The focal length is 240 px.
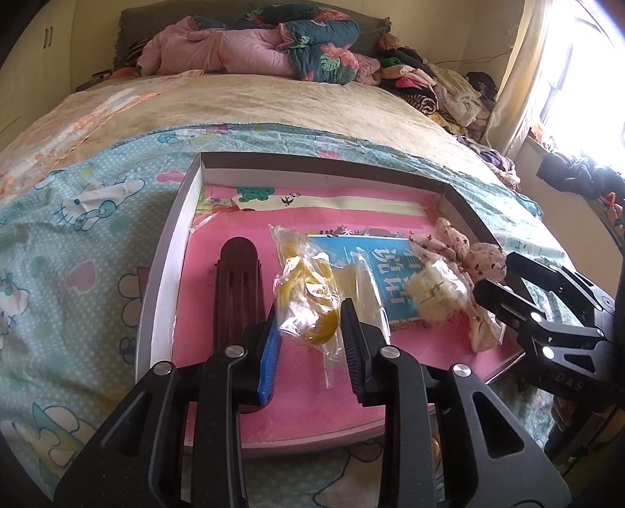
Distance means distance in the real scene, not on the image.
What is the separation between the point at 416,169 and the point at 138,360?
1.279ft

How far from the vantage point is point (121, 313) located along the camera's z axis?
115 millimetres

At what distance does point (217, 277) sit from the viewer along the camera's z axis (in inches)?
5.60

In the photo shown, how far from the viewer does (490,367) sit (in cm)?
14.0

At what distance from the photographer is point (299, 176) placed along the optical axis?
23.2 cm

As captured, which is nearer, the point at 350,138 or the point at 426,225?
the point at 426,225

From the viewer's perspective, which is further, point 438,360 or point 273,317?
point 438,360

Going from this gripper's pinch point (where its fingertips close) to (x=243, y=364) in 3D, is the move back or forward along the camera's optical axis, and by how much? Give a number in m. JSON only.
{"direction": "back", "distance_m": 0.057}

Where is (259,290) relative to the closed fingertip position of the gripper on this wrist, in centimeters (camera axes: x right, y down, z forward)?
(-3.2, -0.9, 1.3)

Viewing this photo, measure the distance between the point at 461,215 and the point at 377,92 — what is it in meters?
1.074

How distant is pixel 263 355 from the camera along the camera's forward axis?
3.05 inches

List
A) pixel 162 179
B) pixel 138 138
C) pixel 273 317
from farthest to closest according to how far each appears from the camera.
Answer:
pixel 138 138, pixel 162 179, pixel 273 317

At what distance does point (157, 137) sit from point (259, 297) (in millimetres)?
284

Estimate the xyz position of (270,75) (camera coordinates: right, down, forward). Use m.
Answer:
(-0.177, -0.742, 0.826)

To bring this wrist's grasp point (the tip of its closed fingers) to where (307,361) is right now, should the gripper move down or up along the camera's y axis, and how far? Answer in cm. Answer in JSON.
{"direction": "down", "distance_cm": 3.0}

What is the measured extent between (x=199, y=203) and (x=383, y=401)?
0.667ft

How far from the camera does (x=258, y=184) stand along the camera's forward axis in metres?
0.227

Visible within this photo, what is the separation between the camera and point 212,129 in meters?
0.301

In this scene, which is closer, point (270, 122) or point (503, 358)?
point (503, 358)

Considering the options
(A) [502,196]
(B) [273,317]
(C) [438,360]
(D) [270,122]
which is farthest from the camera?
(A) [502,196]

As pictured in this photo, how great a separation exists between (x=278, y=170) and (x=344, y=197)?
7.2 cm

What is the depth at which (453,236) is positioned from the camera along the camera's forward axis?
7.84 inches

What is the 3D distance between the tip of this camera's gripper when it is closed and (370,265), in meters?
0.075

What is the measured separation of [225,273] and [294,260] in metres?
0.048

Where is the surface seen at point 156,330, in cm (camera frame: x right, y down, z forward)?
(-7.8, 4.1, 9.7)

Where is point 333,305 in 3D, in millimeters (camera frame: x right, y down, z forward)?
(10, 27, 113)

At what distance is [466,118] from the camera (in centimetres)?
121.8
